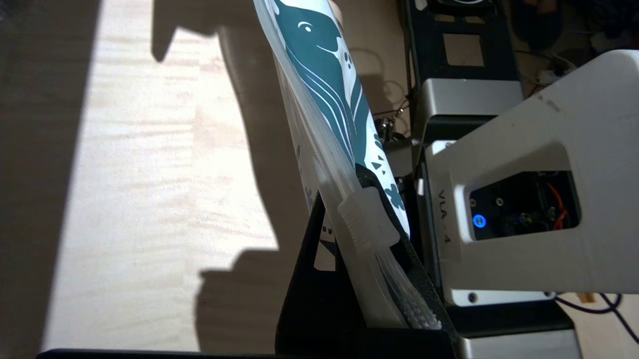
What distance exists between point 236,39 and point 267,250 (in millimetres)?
181

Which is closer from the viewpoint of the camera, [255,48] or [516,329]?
[255,48]

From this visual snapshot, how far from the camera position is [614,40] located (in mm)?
1458

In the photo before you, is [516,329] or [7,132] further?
[516,329]

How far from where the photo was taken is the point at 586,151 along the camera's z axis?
0.668ft

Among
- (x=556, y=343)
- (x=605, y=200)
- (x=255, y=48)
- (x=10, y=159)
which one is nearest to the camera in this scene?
(x=605, y=200)

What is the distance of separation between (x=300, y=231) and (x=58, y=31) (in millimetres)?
242

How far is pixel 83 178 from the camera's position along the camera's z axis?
0.738ft

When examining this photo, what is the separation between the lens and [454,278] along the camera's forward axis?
360 mm

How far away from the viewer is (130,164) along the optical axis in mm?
234

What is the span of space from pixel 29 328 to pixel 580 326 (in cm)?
52.5

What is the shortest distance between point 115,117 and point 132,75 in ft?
0.123

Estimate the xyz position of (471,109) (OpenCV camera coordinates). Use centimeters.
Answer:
(19.4, -9.6, 41.9)

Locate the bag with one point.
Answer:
[324, 89]

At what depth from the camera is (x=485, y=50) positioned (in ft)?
1.512

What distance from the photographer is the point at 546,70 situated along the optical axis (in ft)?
4.685

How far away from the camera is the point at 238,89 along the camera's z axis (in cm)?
26.6

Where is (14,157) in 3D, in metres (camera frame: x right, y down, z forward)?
(-0.211, -0.018, 0.219)
